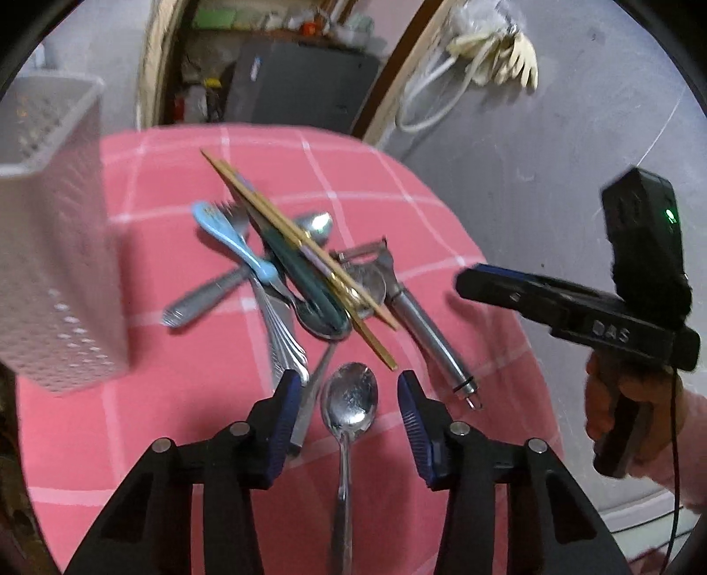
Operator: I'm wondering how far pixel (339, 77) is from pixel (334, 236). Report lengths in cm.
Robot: 104.5 cm
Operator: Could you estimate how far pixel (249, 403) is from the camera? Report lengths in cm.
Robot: 13.7 cm
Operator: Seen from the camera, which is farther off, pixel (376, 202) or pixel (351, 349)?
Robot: Pixel (376, 202)
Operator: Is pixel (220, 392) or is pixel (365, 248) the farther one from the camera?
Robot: Pixel (365, 248)
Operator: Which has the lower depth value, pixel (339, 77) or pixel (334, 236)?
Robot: Pixel (334, 236)
